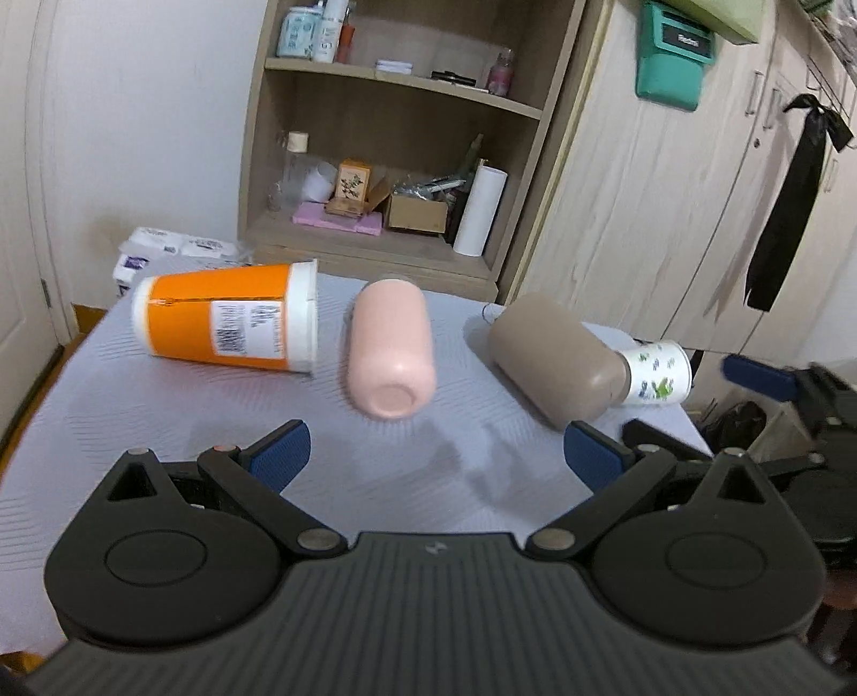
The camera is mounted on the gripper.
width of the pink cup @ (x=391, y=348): 5.9 centimetres
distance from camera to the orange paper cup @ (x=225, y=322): 23.5 centimetres
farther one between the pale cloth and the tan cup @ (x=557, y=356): the tan cup
